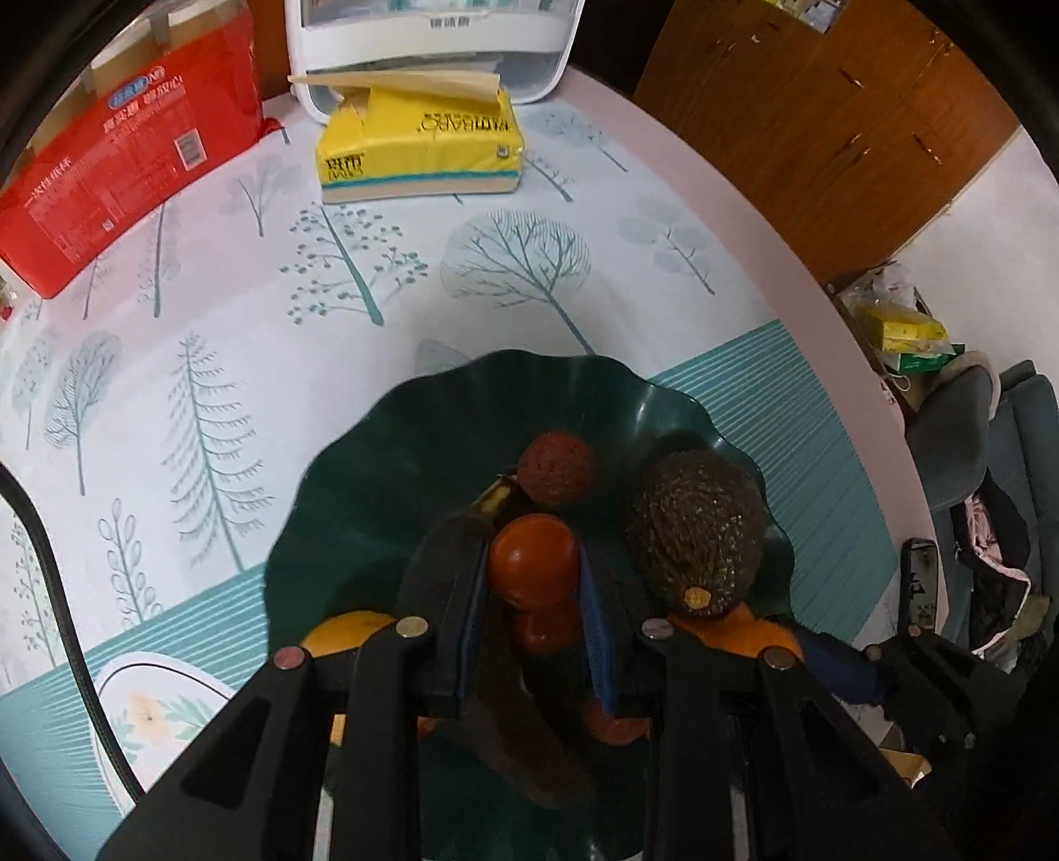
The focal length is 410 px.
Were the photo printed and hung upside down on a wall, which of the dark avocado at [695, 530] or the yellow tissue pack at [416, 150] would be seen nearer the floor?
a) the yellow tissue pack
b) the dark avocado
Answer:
a
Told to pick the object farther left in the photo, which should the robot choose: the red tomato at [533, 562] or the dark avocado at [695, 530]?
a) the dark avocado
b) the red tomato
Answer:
b
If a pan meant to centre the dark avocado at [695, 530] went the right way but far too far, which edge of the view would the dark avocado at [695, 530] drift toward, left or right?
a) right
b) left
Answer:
b
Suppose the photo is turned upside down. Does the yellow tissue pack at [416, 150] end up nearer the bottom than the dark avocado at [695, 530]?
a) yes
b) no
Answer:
a
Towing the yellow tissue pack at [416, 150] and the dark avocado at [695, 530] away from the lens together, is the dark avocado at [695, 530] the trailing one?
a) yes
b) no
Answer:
a
